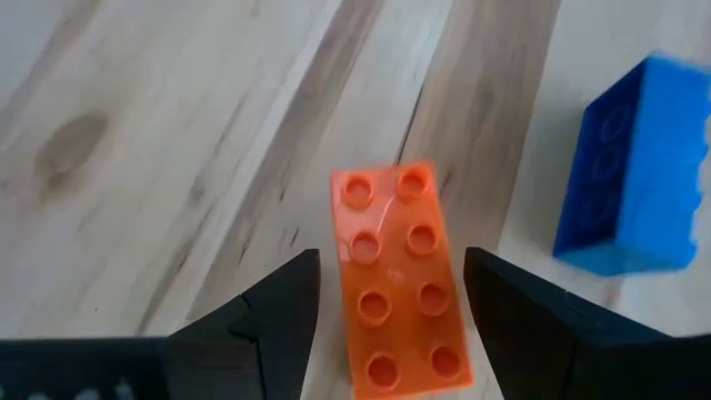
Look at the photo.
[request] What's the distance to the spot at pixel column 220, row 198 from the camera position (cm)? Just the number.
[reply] 12.3
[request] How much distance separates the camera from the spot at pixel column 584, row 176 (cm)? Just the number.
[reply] 12.0
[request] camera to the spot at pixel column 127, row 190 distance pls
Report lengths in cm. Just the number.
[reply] 12.3
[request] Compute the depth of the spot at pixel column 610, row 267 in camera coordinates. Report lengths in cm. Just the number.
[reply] 11.2
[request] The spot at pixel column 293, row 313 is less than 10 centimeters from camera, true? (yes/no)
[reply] Yes
